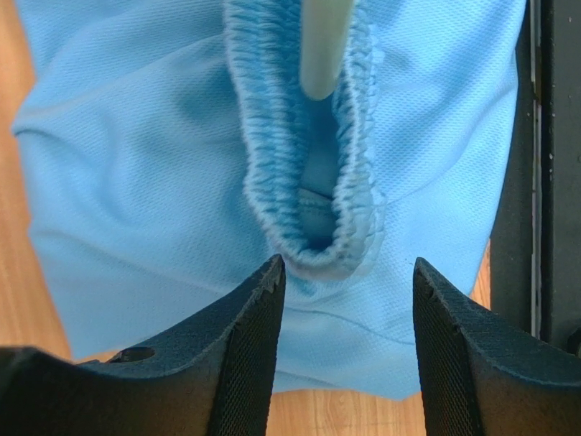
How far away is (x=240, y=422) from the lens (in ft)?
0.31

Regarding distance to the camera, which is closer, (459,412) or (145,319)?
(459,412)

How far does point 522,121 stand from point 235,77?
0.476 feet

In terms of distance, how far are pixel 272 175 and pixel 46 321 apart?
15.0 cm

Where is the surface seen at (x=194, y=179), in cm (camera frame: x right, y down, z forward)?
(-3.5, -1.4, 18.2)

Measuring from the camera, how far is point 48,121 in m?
0.18

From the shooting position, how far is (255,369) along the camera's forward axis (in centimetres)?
10.6

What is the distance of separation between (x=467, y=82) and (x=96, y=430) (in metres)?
0.19

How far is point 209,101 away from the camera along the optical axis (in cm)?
18.2

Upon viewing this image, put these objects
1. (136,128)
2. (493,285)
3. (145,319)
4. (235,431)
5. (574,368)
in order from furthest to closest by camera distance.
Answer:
(493,285), (145,319), (136,128), (235,431), (574,368)

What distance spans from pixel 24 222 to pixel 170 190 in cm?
9.3

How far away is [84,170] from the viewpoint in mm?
185

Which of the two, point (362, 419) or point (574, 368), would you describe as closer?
point (574, 368)

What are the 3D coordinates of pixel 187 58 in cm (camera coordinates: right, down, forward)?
(-3.8, -6.1, 18.3)

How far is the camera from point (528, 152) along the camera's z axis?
8.62 inches

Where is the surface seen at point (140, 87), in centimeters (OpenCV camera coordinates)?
(-5.5, -4.8, 18.0)

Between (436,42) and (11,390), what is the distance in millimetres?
197

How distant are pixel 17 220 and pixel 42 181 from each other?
5.3 centimetres

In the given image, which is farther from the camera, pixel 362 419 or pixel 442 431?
pixel 362 419

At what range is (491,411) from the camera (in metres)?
0.06

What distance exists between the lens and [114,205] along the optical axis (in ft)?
0.60

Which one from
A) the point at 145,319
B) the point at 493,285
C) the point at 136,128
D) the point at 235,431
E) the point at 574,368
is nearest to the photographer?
the point at 574,368

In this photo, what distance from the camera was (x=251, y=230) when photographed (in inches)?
7.21
